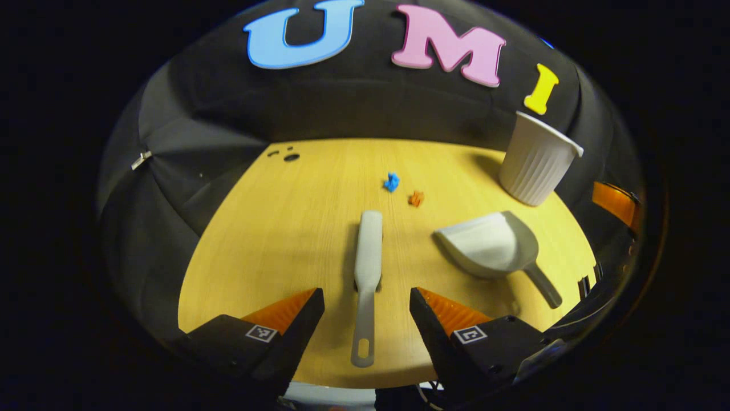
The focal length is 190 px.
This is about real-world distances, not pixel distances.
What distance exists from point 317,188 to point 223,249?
27.1cm

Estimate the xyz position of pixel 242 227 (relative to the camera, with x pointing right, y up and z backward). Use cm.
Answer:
(-26.5, -4.5, -32.7)

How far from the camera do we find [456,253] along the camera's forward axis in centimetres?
26.5

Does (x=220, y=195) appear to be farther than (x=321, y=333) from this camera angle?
Yes

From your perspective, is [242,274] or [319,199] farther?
[319,199]

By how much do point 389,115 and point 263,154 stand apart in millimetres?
463

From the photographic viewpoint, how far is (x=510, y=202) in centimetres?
38.1

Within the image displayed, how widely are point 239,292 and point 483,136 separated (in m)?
0.883

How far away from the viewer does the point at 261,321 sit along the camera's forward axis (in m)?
0.083

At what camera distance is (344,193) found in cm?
41.2

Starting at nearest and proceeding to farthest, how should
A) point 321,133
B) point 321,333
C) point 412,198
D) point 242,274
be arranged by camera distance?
point 321,333 < point 242,274 < point 412,198 < point 321,133

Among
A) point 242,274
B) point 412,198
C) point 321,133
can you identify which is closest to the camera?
point 242,274

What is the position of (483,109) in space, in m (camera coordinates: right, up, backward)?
(0.410, 0.392, -0.442)

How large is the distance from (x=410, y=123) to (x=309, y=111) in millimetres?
341

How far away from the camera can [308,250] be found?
0.298m

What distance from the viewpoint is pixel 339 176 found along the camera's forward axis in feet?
1.518

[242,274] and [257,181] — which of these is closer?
[242,274]

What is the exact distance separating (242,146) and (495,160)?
0.994 meters

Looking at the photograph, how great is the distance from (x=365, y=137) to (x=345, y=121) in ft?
0.337

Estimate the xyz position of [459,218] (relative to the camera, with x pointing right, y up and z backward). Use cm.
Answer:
(20.3, -2.4, -35.7)

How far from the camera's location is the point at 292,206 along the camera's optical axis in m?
0.376

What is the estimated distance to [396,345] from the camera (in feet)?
0.585

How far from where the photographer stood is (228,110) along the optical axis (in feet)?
1.358
